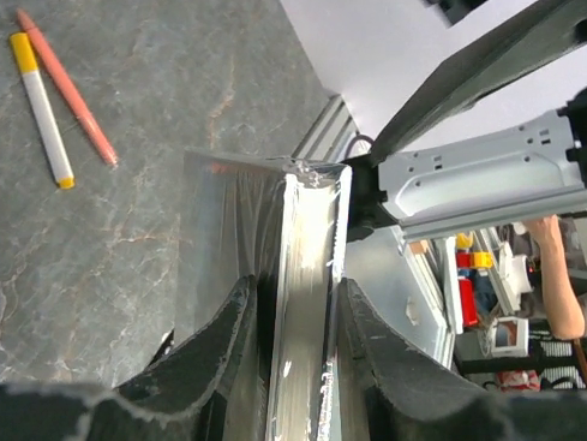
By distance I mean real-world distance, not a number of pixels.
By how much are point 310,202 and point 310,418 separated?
59mm

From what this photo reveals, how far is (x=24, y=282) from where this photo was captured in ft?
1.229

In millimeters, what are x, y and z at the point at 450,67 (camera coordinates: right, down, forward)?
(60, -58, 195)

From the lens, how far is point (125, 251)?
0.453 m

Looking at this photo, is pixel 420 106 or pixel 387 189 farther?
pixel 387 189

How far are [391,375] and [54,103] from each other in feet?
1.384

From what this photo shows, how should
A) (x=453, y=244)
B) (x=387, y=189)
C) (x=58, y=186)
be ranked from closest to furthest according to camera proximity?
1. (x=58, y=186)
2. (x=387, y=189)
3. (x=453, y=244)

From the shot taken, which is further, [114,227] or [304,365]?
[114,227]

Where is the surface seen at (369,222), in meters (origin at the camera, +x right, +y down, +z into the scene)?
(0.084, 0.003, 0.575)

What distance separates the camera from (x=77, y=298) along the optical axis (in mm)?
407

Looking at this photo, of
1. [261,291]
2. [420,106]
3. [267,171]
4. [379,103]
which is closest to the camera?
[261,291]

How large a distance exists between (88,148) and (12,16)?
115mm

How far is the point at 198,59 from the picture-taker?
588mm

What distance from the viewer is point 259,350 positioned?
0.088 meters

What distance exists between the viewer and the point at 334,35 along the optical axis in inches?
32.62

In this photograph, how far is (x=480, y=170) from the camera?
0.508m

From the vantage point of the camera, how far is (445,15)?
22.2cm

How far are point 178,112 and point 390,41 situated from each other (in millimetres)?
415

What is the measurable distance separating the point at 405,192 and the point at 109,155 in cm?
29.4

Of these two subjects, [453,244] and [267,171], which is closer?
[267,171]

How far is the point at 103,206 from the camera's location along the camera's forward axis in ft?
1.455

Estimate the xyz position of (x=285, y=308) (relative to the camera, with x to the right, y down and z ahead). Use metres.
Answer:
(-0.002, 0.022, 0.134)

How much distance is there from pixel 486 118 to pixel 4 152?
690 millimetres
